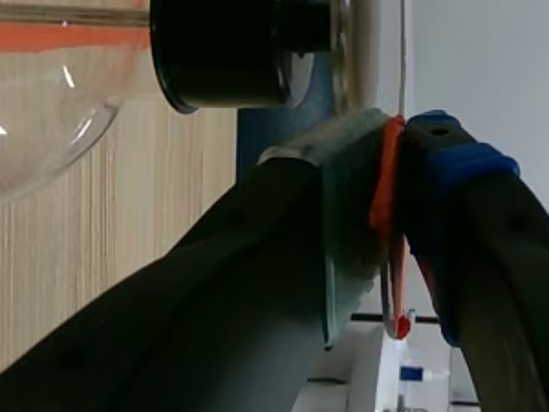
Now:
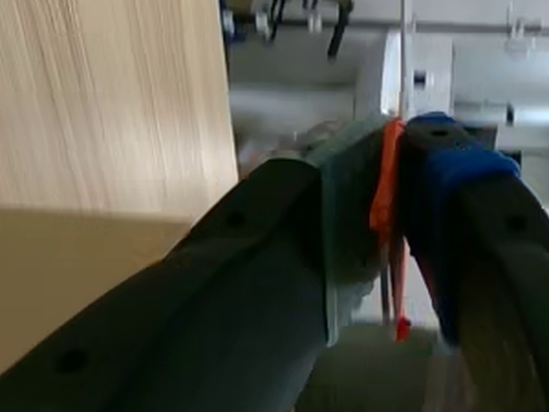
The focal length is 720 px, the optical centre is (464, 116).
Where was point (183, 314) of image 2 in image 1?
on the gripper
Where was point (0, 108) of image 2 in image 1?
out of view
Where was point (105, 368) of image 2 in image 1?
on the gripper
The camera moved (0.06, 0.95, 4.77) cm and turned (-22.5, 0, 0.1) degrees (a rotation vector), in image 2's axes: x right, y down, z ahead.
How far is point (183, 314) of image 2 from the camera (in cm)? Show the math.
Same point in image 1: it moves with the camera, so can't triangulate
Depth ≈ 7.0 cm
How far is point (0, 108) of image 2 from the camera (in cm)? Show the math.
Same point in image 1: out of view, so can't triangulate
Depth ≈ 27.7 cm
